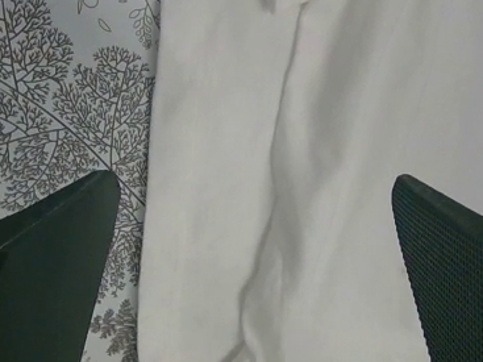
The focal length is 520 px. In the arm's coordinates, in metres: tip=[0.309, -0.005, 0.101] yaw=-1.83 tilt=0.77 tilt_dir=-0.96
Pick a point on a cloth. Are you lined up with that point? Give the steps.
Cloth: at (342, 53)
Where the gripper would land, going straight down: (145, 112)
Error right in the image ≈ 0.104 m
Error up in the image ≈ 0.016 m
Image right, in the arm's axes = (cos(yaw), sin(yaw)) = (cos(-1.83), sin(-1.83)) = (-0.256, -0.967)
Image up, in the arm's axes = (-sin(yaw), cos(yaw)) = (0.967, -0.256)
Move = error right * image right + error up * image up = 0.104 * (-0.256, -0.967) + 0.016 * (0.967, -0.256) = (-0.011, -0.105) m
Target = tip + move = (0.309, -0.005) + (-0.011, -0.105) = (0.298, -0.110) m
Length of the move = sqrt((-0.011)^2 + (-0.105)^2) = 0.106 m
Lined up (within 0.02 m)? 0.106 >= 0.02, so no
